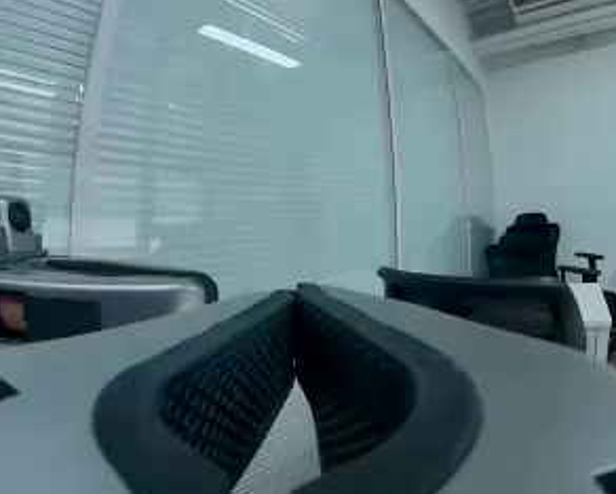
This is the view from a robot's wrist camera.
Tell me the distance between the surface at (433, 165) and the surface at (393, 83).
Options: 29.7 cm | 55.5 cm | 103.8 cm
55.5 cm
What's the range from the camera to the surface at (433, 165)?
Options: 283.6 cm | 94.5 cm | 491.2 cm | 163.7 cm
163.7 cm
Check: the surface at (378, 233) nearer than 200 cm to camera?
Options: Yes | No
Yes
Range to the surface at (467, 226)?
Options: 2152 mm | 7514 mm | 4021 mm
2152 mm
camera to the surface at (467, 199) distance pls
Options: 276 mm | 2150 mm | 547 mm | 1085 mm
2150 mm
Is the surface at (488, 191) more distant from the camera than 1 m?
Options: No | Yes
Yes
